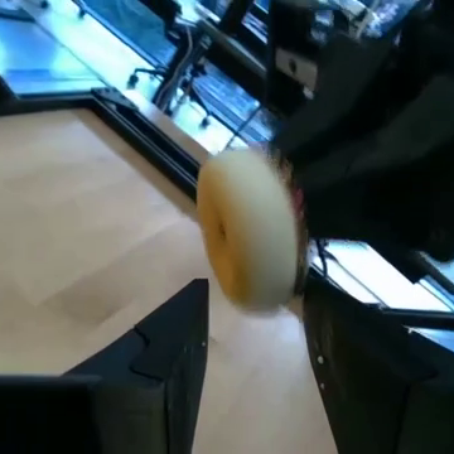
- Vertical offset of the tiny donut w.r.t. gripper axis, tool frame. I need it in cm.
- 2.1 cm up
